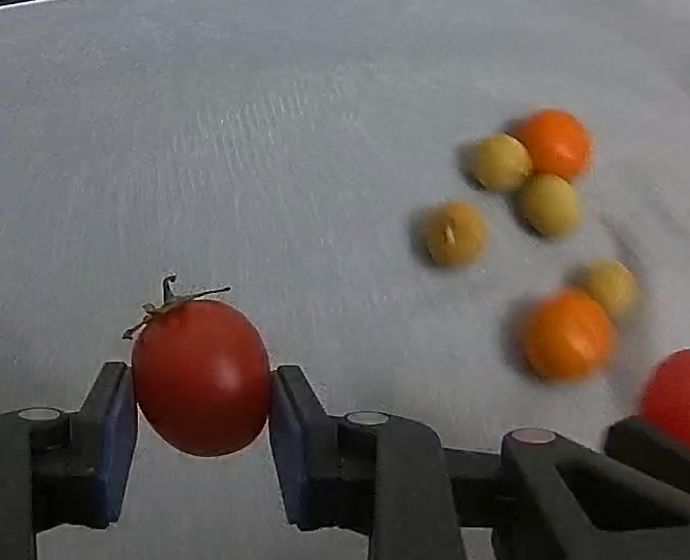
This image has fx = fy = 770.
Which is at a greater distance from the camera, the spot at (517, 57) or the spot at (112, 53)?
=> The spot at (517, 57) is further.
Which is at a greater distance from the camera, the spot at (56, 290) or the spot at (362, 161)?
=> The spot at (362, 161) is further.
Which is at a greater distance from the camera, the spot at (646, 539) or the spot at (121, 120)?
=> The spot at (121, 120) is further.
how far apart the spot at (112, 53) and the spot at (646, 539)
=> The distance is about 12 inches.
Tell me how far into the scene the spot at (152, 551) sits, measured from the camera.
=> The camera is 9 inches from the spot at (152, 551).
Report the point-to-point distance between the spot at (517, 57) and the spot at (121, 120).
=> My estimate is 8 inches.
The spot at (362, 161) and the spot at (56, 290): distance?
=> My estimate is 6 inches.
